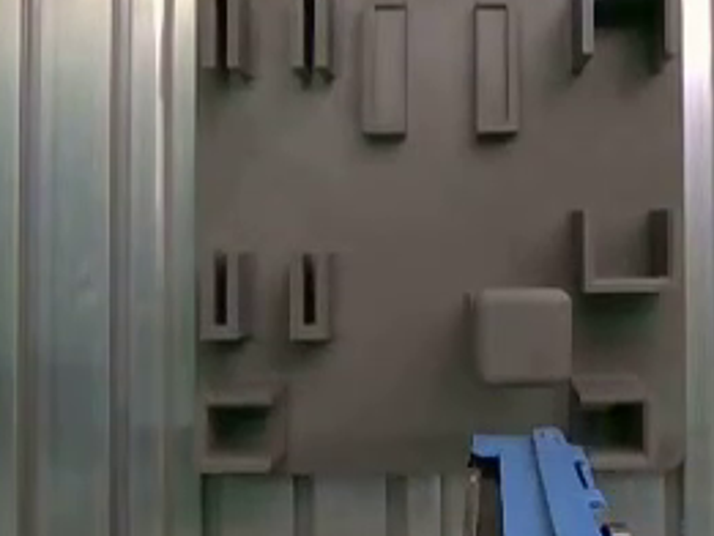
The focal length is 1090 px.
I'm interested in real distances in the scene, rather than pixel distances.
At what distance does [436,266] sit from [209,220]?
0.320ft

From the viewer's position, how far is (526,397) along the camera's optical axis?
455 mm

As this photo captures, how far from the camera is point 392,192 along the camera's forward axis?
0.455 metres

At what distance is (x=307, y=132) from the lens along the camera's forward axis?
45.9 cm

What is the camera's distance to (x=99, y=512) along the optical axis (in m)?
0.483

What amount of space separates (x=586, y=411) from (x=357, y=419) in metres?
0.096

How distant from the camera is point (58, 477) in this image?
484mm

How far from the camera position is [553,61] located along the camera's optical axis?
1.468 feet

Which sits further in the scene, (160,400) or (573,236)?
(160,400)

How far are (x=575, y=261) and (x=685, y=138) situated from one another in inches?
2.93

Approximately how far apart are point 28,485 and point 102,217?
0.119m

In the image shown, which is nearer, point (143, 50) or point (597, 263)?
point (597, 263)

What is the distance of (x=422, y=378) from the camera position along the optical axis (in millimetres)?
458

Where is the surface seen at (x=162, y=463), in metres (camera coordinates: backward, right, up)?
(-0.479, -0.082, -0.083)

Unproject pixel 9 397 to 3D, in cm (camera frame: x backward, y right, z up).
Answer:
(-48.6, -14.7, -5.5)

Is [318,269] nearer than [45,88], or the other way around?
[318,269]

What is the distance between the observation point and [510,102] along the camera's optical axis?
44.2 cm

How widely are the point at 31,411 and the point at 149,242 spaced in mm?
88

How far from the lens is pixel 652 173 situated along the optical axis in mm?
447

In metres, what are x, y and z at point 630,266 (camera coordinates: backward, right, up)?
(-0.443, 0.114, 0.001)

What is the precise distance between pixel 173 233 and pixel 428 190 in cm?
11.2
